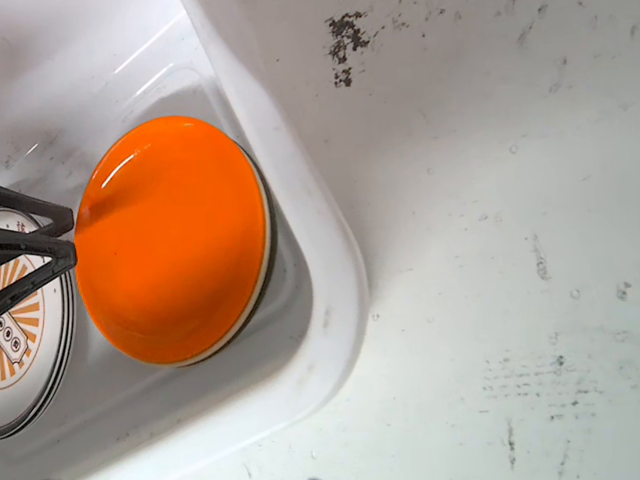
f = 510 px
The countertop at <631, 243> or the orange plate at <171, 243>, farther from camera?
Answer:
My answer is the orange plate.
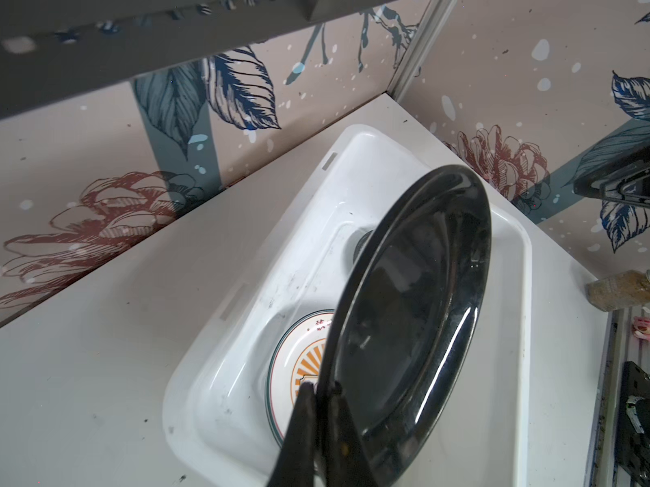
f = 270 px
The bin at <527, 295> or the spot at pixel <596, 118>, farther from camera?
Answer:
My answer is the spot at pixel <596, 118>.
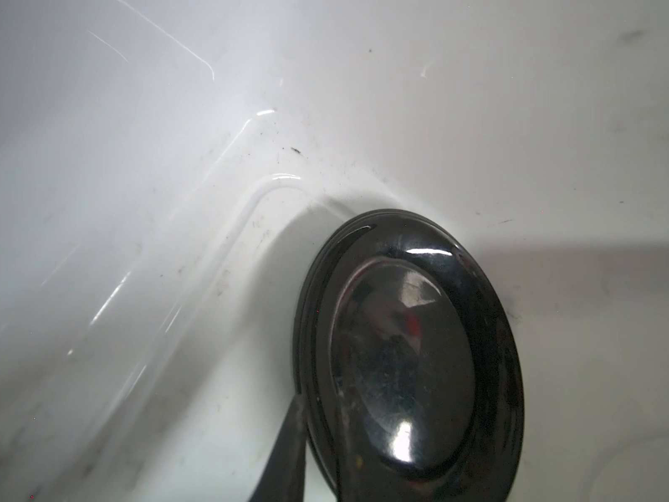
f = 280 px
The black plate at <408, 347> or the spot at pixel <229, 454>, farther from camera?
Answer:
My answer is the black plate at <408, 347>.
